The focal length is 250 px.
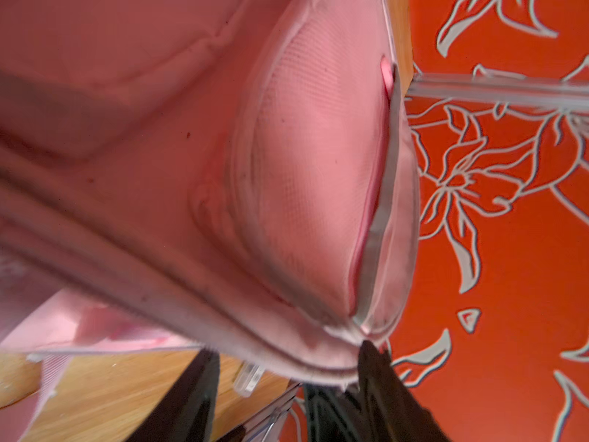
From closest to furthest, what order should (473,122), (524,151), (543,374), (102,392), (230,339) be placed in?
(230,339) → (102,392) → (543,374) → (524,151) → (473,122)

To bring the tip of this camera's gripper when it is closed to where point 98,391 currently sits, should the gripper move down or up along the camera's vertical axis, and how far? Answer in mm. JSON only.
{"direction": "down", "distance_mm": 73}

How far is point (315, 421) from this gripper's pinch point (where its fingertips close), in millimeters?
87

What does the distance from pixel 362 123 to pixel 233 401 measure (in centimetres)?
38.8

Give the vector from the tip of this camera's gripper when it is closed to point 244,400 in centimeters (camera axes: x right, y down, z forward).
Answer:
(-7.4, 21.2, 29.5)

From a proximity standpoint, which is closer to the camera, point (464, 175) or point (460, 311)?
point (460, 311)

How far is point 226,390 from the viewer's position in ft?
0.272

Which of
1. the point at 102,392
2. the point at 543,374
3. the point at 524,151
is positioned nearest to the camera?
the point at 102,392

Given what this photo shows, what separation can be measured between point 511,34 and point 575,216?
32.1 cm

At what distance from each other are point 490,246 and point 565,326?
0.500ft

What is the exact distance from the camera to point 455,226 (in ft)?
1.748

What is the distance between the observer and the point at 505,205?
1.646ft

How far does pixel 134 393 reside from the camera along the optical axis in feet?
0.709

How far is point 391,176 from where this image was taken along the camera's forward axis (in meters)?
0.167

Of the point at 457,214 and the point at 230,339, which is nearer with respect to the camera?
the point at 230,339

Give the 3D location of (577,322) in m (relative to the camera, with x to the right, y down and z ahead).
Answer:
(0.466, 0.156, 0.429)

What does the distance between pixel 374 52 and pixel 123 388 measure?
31.5cm

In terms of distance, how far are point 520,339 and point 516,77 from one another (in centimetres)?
47.5

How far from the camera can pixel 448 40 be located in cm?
49.3

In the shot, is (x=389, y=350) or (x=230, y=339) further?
(x=389, y=350)

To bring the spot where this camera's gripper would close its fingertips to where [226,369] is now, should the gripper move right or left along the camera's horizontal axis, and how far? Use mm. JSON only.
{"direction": "left", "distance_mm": 19}

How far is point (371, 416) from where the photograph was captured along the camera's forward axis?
2.67 inches

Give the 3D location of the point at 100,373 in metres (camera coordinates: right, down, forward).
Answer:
(-0.145, 0.106, 0.184)

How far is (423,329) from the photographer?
0.522 m

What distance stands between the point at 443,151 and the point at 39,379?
27.35 inches

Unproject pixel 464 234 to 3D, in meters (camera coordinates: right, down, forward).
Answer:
(0.350, 0.025, 0.523)

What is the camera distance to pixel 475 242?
0.512 m
